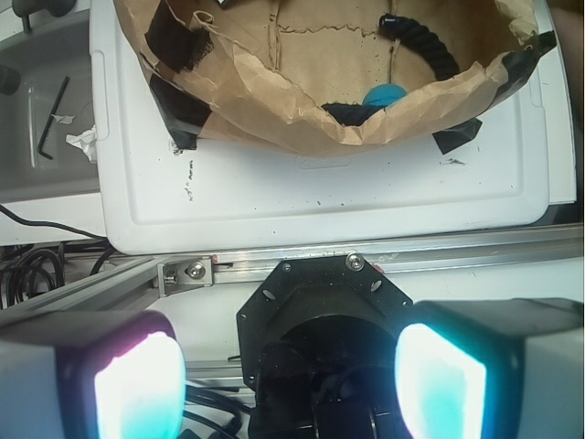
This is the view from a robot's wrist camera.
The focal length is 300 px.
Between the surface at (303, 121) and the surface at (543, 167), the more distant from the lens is the surface at (543, 167).
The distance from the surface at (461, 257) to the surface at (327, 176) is 15.5 cm.
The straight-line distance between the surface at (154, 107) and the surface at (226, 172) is 10.7 cm.
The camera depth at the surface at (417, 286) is 29.7 cm.
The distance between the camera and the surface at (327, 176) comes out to 29.9 cm.
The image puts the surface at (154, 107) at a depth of 31.7 cm.
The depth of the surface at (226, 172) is 31.0 cm.
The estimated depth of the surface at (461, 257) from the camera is 29.2 cm.
